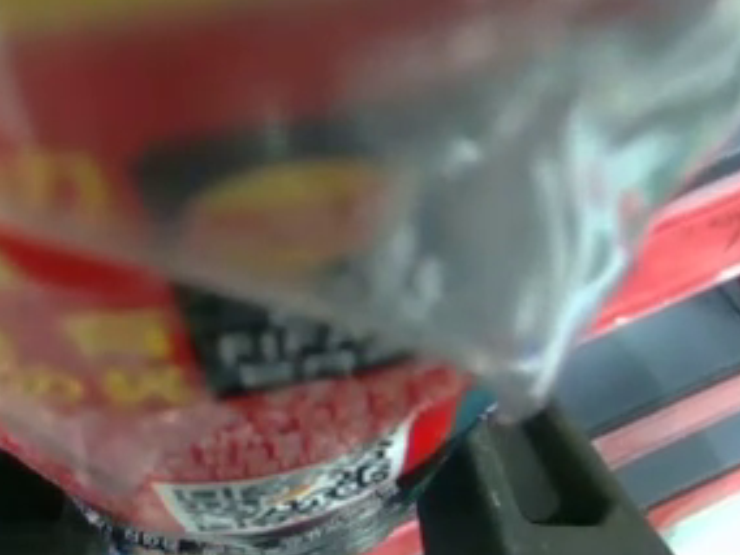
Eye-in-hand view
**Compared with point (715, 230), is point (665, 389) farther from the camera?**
Yes.

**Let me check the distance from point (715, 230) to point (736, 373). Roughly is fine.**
Approx. 45 cm.

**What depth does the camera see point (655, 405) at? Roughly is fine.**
Approx. 71 cm.

